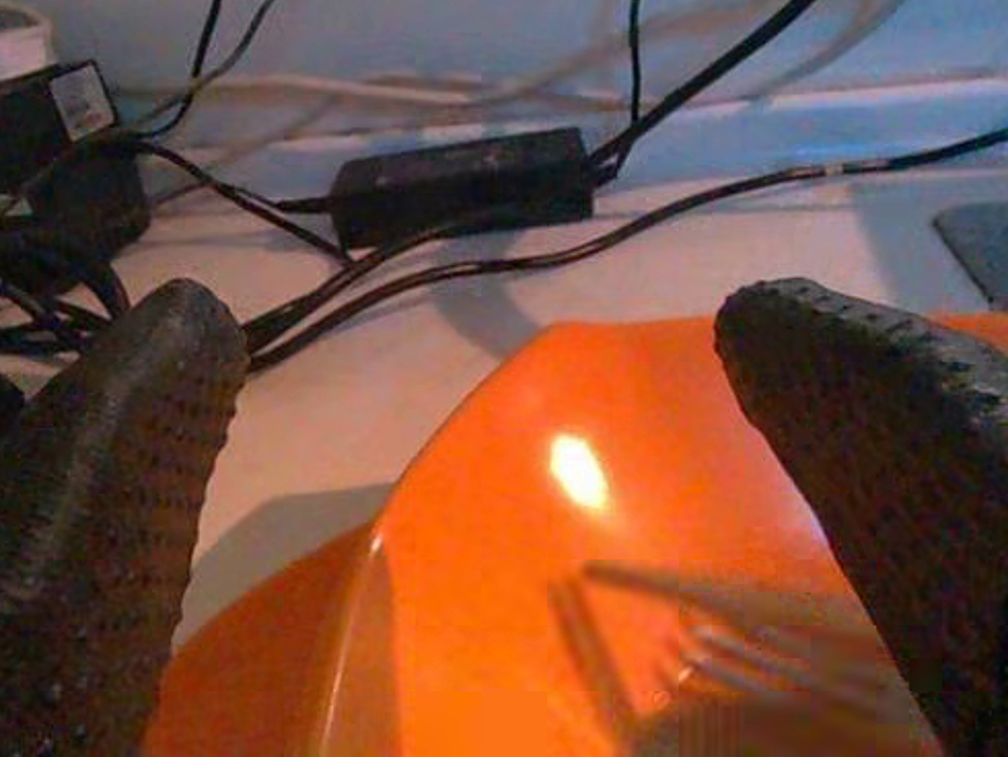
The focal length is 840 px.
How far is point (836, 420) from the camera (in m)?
0.081
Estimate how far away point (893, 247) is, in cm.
35.0
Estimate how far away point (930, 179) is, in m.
0.393
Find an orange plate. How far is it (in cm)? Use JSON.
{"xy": [412, 638], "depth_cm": 15.4}
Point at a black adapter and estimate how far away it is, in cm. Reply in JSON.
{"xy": [527, 179], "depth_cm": 40.6}
